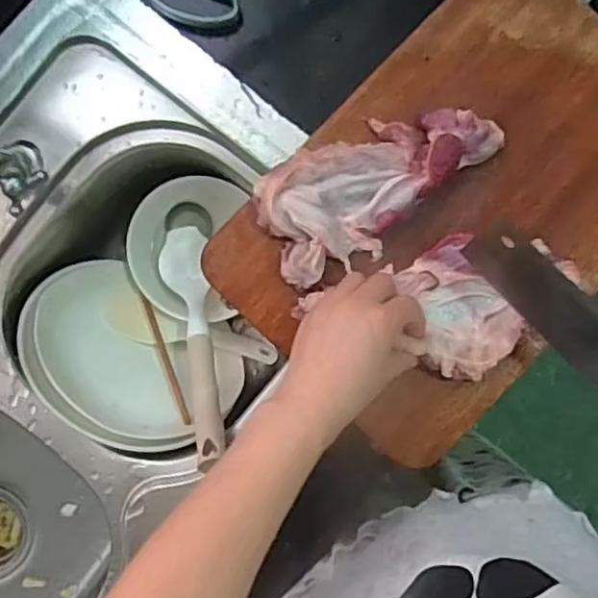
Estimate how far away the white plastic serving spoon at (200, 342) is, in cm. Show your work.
Opposite edges: (180, 227), (203, 470)
Actual span across the view ≈ 24.0 cm
Apparent span = √((203 - 180)² + (470 - 227)²) = 244 px
Focal length ≈ 650 px
Distance from the camera = focal length × actual span / apparent span = 650 × 24.0 / 244 = 63.9 cm
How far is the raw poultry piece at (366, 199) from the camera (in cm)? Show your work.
Opposite edges: (270, 232), (503, 131)
Actual span across the view ≈ 20.8 cm
Apparent span = √((503 - 270)² + (232 - 131)²) = 254 px
Distance from the camera = focal length × actual span / apparent span = 650 × 20.8 / 254 = 53.2 cm
